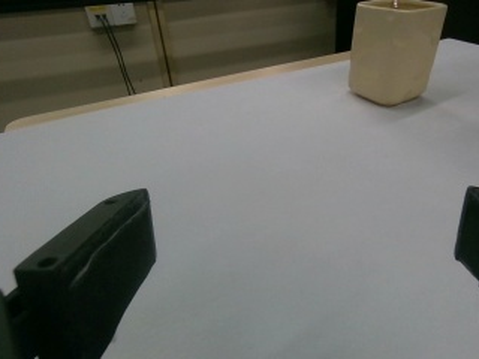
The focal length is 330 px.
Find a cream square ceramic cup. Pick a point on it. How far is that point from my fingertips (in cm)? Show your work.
Where the fingertips would meet: at (302, 198), depth: about 11.2 cm
Cream square ceramic cup: at (397, 33), depth: about 34.2 cm
Forward = object depth - fingertip depth = 34.2 - 11.2 = 23.0 cm
Right of the fingertips: about 12.3 cm
Down from the fingertips: about -16.1 cm
Straight-line distance = sqrt(forward^2 + right^2 + down^2) = sqrt(23.0^2 + 12.3^2 + (-16.1)^2) = 30.7 cm
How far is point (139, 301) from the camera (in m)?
0.18
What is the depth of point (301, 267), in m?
0.20
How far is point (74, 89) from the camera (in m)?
1.27
